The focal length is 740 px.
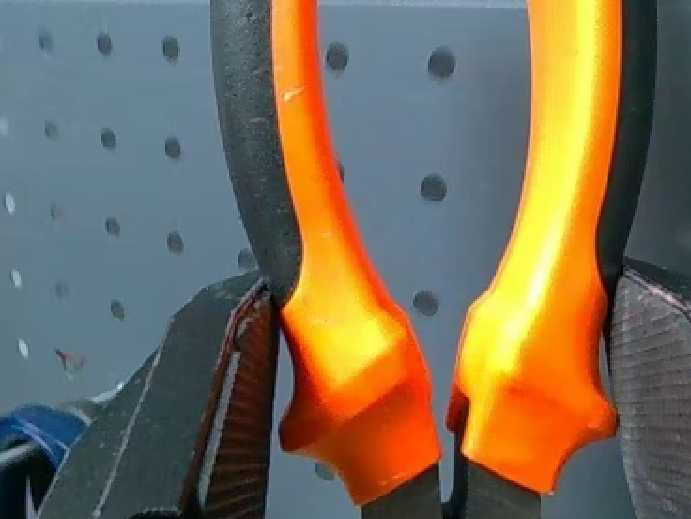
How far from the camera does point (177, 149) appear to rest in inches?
7.77

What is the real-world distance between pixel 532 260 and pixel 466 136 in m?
0.074

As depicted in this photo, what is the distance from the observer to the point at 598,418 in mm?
87

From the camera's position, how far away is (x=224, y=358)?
0.075m

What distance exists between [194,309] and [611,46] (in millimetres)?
55

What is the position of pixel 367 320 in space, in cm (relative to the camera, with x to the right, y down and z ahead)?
(0.3, 0.7, 8.5)

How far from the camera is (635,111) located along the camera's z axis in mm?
82

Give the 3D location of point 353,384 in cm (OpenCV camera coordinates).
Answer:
(0.1, 1.4, 8.5)

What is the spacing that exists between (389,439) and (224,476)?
0.081 ft

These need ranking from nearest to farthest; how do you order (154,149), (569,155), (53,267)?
(569,155), (154,149), (53,267)

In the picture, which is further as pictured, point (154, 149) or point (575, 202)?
point (154, 149)

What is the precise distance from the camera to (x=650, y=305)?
0.082 meters

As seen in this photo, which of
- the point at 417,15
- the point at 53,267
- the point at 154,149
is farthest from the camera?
the point at 53,267

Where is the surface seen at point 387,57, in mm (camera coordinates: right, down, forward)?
(9, -44, 159)

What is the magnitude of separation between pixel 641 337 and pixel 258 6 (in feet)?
0.186

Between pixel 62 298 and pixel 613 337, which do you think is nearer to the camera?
pixel 613 337

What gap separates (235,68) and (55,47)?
0.157 meters

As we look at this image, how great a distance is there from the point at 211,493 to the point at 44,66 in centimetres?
18.8

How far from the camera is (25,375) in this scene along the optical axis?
264 mm

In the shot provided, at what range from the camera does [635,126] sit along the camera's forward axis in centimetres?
8.3

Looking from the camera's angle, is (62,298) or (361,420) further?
(62,298)

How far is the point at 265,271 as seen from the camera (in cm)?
8.7

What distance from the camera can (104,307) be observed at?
23.0 centimetres
